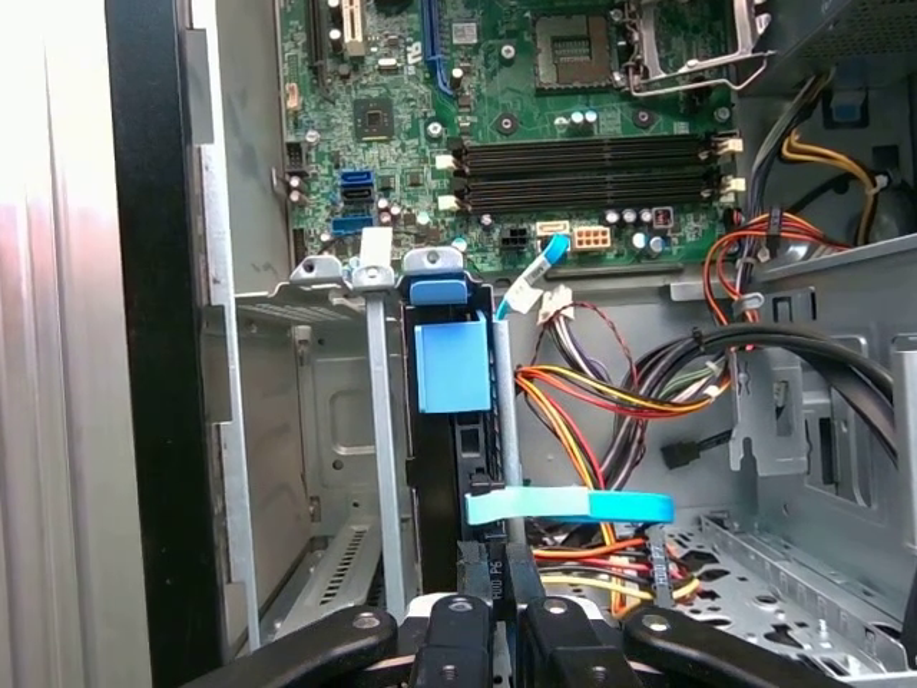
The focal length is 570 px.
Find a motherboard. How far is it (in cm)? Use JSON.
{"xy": [489, 128], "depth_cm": 30.8}
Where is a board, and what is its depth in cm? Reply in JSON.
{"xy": [479, 29], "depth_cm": 30.9}
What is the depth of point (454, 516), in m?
0.170
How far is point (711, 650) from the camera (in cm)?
9.6
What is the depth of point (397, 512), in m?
0.170
